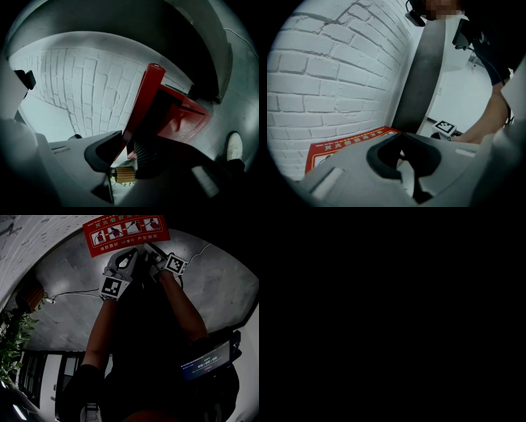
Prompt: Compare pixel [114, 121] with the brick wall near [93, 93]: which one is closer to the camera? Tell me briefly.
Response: Closer: the brick wall near [93, 93]

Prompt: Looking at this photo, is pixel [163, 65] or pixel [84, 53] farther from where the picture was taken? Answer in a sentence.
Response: Pixel [163, 65] is the farther one.

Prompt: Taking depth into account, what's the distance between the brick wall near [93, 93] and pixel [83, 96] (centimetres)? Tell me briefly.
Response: 6.8 centimeters

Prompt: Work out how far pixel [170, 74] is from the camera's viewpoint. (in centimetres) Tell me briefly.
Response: Close to 29.1 centimeters.

